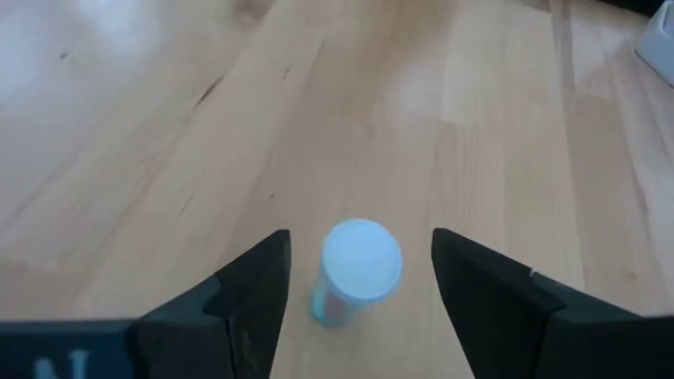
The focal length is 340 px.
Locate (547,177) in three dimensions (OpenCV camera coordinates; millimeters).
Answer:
(137, -6, 221)

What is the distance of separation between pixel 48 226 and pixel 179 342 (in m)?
0.16

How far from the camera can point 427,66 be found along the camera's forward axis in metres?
0.26

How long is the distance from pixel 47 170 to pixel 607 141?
35.2 centimetres

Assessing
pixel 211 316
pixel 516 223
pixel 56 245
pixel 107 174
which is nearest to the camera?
pixel 211 316

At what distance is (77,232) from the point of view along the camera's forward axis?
0.15m

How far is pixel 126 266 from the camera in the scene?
151 millimetres

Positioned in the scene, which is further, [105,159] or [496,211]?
[496,211]

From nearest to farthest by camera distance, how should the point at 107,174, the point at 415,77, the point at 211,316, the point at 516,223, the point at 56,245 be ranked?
the point at 211,316
the point at 56,245
the point at 107,174
the point at 516,223
the point at 415,77

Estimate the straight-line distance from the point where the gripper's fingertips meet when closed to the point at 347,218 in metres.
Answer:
0.07

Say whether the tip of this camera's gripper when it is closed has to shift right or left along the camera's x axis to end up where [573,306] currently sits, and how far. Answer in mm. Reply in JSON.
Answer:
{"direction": "right", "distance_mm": 33}

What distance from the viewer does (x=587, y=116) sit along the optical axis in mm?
260

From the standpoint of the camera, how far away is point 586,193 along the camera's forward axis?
0.22 metres

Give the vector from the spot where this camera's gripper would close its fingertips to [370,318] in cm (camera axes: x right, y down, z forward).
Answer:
(0.5, 4.2, 4.9)

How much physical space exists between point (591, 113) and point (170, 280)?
1.019 feet

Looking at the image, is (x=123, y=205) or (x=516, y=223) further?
(x=516, y=223)

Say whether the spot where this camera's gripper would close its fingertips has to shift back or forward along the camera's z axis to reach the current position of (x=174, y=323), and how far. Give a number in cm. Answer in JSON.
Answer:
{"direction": "back", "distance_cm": 6.7}

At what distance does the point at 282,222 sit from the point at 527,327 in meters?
0.13

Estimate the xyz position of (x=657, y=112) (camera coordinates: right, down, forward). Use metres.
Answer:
(0.263, -0.061, 0.278)

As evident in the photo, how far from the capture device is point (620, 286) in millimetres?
189

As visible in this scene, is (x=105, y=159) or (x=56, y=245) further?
(x=105, y=159)

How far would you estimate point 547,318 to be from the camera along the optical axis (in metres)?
0.06

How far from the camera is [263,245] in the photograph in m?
0.09

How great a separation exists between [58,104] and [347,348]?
7.90 inches

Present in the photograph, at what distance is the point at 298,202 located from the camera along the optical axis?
0.597 feet

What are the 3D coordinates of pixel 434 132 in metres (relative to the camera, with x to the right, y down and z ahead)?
(0.064, -0.036, 0.225)

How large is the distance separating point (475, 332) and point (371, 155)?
0.14 meters
